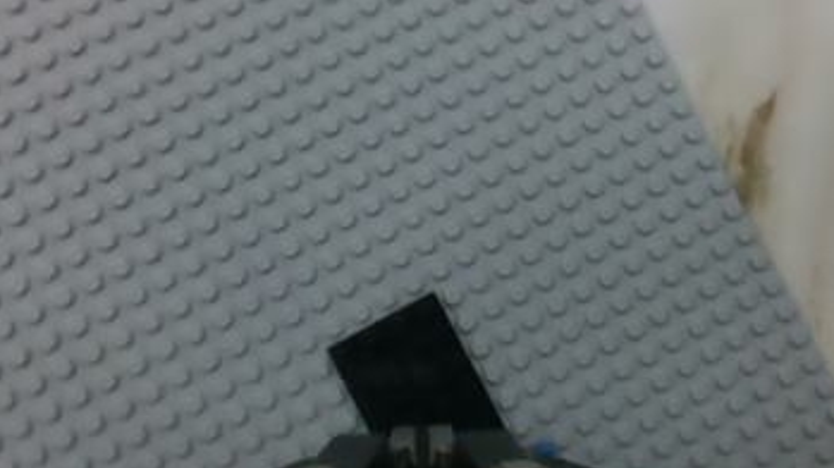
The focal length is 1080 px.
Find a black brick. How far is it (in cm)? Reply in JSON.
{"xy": [412, 373], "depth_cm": 28.4}
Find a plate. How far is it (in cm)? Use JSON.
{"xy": [27, 161], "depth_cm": 27.3}
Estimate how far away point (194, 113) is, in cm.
28.0
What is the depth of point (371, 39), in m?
0.287
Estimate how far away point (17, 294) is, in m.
0.272
